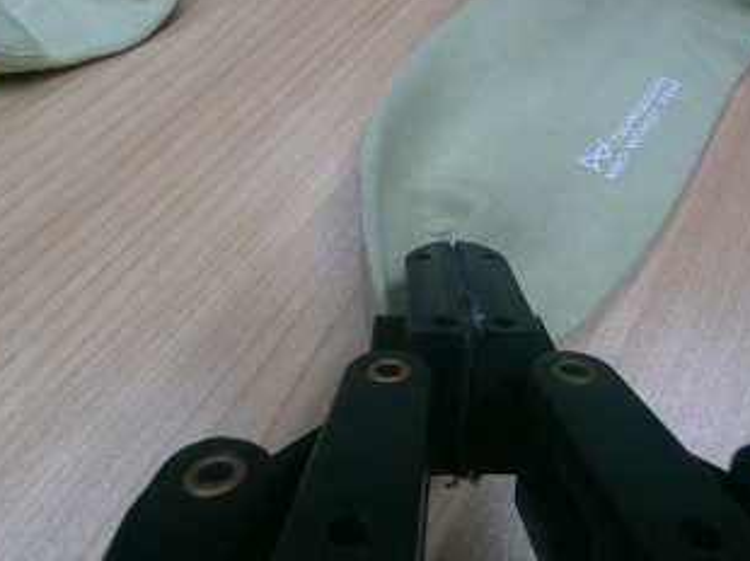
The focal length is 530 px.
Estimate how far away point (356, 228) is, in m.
0.12
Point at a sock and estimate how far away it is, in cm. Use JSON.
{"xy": [543, 124], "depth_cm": 13.0}
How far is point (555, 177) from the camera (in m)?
0.12
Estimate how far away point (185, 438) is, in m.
0.10
